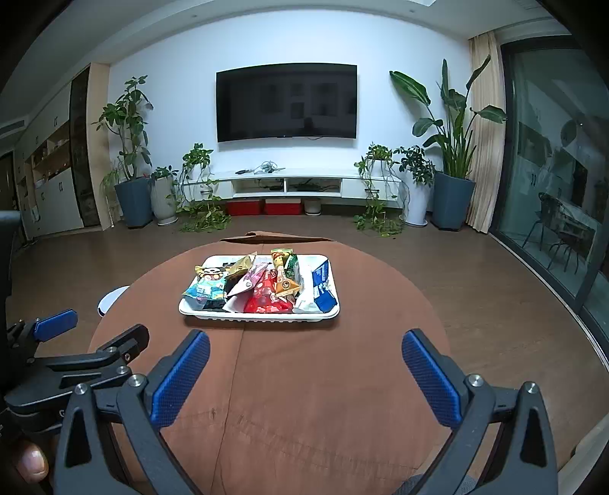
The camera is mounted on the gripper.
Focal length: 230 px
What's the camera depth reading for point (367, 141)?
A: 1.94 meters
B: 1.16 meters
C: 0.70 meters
A
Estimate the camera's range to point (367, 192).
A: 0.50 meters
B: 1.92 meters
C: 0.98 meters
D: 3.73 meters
B
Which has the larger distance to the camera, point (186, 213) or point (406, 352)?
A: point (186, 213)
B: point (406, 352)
A
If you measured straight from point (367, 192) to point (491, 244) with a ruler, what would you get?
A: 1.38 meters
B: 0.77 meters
A
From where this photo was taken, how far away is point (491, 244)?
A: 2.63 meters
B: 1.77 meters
B
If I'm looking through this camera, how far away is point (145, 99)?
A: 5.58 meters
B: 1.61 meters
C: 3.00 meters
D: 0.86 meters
B
